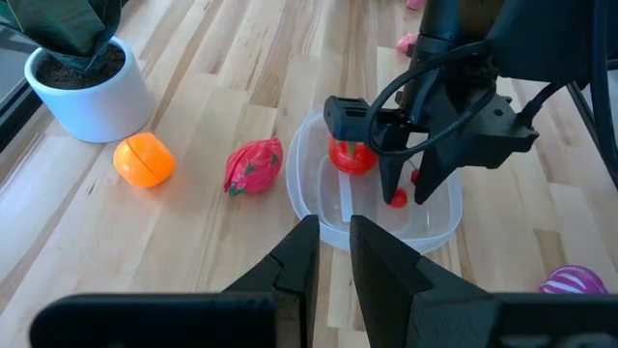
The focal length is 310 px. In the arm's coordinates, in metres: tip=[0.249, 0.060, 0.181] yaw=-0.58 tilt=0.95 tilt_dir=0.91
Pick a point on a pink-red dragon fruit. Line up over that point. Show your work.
Pink-red dragon fruit: pixel (254, 163)
Spot straight below the gripper: (301, 327)
Error right in the picture ≈ -0.051 m
Error up in the picture ≈ 0.136 m
Picture right, in the arm's axes = (cos(yaw), sin(yaw)) = (cos(-0.58), sin(-0.58)) = (0.836, -0.548)
Picture up, in the arm's axes = (-sin(yaw), cos(yaw)) = (0.548, 0.836)
Move = error right * picture right + error up * picture up = -0.051 * (0.836, -0.548) + 0.136 * (0.548, 0.836) = (0.032, 0.142) m
New position = tip + move = (0.249, 0.060) + (0.032, 0.142) = (0.281, 0.202) m
Distance to move = sqrt(0.032^2 + 0.142^2) = 0.146 m
Lined up before moving (within 0.02 m)? 0.146 >= 0.02, so no
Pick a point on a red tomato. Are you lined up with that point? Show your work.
Red tomato: pixel (400, 199)
Spot straight below the gripper: (301, 327)
Error right in the picture ≈ 0.103 m
Error up in the picture ≈ 0.125 m
Picture right, in the arm's axes = (cos(yaw), sin(yaw)) = (cos(-0.58), sin(-0.58)) = (0.836, -0.548)
Picture up, in the arm's axes = (-sin(yaw), cos(yaw)) = (0.548, 0.836)
Move = error right * picture right + error up * picture up = 0.103 * (0.836, -0.548) + 0.125 * (0.548, 0.836) = (0.155, 0.048) m
New position = tip + move = (0.249, 0.060) + (0.155, 0.048) = (0.404, 0.108) m
Distance to move = sqrt(0.155^2 + 0.048^2) = 0.162 m
Lined up (within 0.02 m)? 0.162 >= 0.02, so no
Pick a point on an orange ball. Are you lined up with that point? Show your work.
Orange ball: pixel (145, 160)
Spot straight below the gripper: (301, 327)
Error right in the picture ≈ -0.152 m
Error up in the picture ≈ 0.131 m
Picture right, in the arm's axes = (cos(yaw), sin(yaw)) = (cos(-0.58), sin(-0.58)) = (0.836, -0.548)
Picture up, in the arm's axes = (-sin(yaw), cos(yaw)) = (0.548, 0.836)
Move = error right * picture right + error up * picture up = -0.152 * (0.836, -0.548) + 0.131 * (0.548, 0.836) = (-0.055, 0.193) m
New position = tip + move = (0.249, 0.060) + (-0.055, 0.193) = (0.194, 0.253) m
Distance to move = sqrt((-0.055)^2 + 0.193^2) = 0.201 m
Lined up (within 0.02 m)? 0.201 >= 0.02, so no
